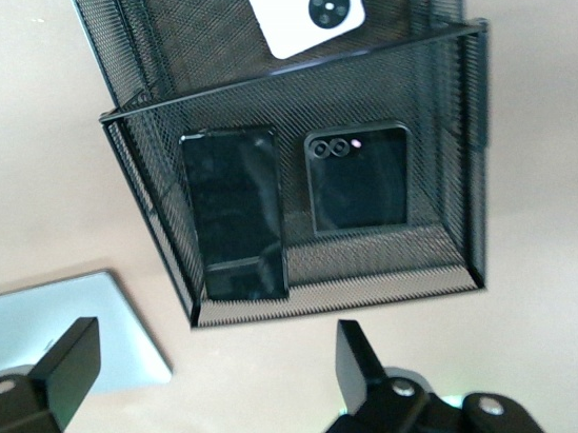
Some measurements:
The phone at x=231, y=163 is roughly 6.9 centimetres across.
The range from the camera to the phone at x=231, y=163 is 30.4 centimetres.
